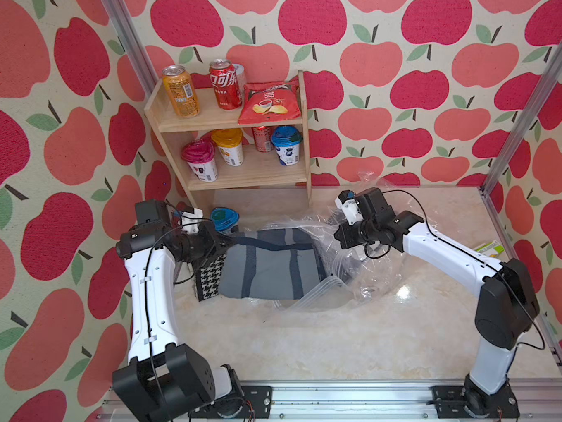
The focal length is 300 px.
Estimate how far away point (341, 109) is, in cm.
102.4
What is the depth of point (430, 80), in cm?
94.8
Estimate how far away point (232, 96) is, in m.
0.798
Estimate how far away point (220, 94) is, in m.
0.787
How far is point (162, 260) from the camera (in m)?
0.494
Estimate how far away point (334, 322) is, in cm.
88.9
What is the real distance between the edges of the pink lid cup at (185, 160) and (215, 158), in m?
0.087
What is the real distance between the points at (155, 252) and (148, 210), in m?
0.133
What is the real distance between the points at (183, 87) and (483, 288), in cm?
77.6
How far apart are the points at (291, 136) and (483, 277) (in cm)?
66.9
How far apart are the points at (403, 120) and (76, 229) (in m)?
0.976
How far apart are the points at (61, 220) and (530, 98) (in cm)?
130.4
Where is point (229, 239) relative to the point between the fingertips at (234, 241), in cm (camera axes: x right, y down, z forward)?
-0.8, -0.5, -1.6
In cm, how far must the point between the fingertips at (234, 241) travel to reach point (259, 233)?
7.2
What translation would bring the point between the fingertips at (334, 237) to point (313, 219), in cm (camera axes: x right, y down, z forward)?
-6.1, -5.0, 1.4
